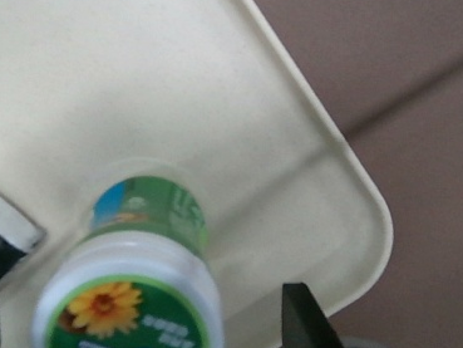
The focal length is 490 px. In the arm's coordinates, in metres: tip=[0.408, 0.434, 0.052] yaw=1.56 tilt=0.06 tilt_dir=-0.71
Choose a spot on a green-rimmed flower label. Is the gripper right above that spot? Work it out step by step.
Green-rimmed flower label: at (126, 341)
Where the gripper would land: (144, 288)
Offset right in the image ≈ -0.002 m
Offset up in the image ≈ -0.002 m
Image right, in the arm's axes = (cos(yaw), sin(yaw)) = (cos(1.56), sin(1.56)) = (0.011, 1.000)
Image up, in the arm's axes = (-sin(yaw), cos(yaw)) = (-1.000, 0.011)
Move = offset right × image right + offset up × image up = -0.002 × (0.011, 1.000) + (-0.002) × (-1.000, 0.011) = (0.002, -0.002) m
New position = tip + move = (0.408, 0.434) + (0.002, -0.002) = (0.410, 0.432) m
Length of the move = √(0.002² + (-0.002)²) = 0.003 m
Lined up (within 0.02 m)? 0.003 < 0.02, so yes
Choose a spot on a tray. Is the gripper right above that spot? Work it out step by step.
Tray: at (87, 39)
Where the gripper would land: (144, 288)
Offset right in the image ≈ -0.027 m
Offset up in the image ≈ 0.079 m
Image right, in the arm's axes = (cos(yaw), sin(yaw)) = (cos(1.56), sin(1.56)) = (0.011, 1.000)
Image up, in the arm's axes = (-sin(yaw), cos(yaw)) = (-1.000, 0.011)
Move = offset right × image right + offset up × image up = -0.027 × (0.011, 1.000) + 0.079 × (-1.000, 0.011) = (-0.079, -0.026) m
New position = tip + move = (0.408, 0.434) + (-0.079, -0.026) = (0.329, 0.408) m
Length of the move = √((-0.079)² + (-0.026)²) = 0.083 m
Lined up (within 0.02 m)? 0.083 ≥ 0.02, so no
